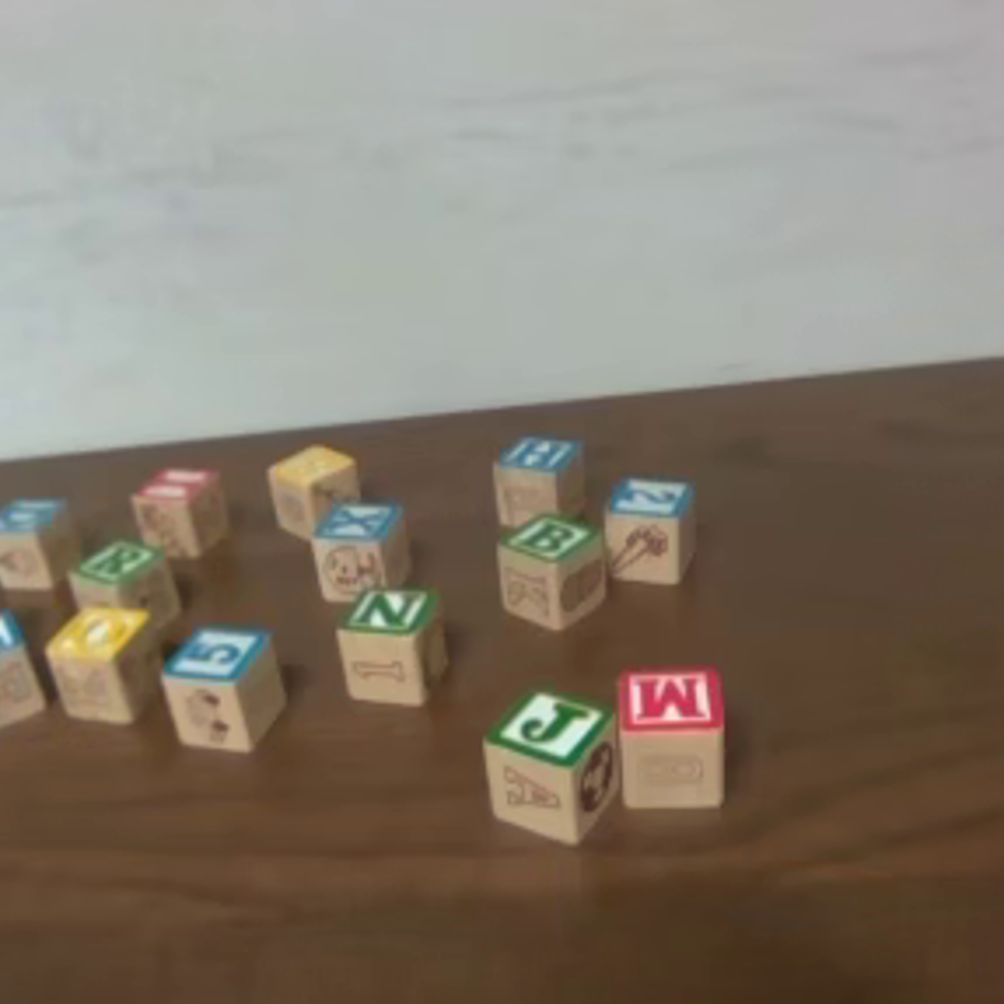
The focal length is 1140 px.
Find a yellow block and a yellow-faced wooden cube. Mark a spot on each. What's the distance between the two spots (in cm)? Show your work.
Yellow block: at (99, 631), depth ≈ 41.4 cm
Yellow-faced wooden cube: at (316, 477), depth ≈ 50.2 cm
Gap in the image plane ≈ 9.5 cm
Depth gap = 50.2 − 41.4 = 8.8 cm
Straight-line distance = √(gap in the image plane² + depth gap²) = √(9.5² + 8.8²) = 12.9 cm
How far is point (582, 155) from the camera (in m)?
0.547
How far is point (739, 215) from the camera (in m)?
0.557
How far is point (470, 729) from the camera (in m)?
0.386
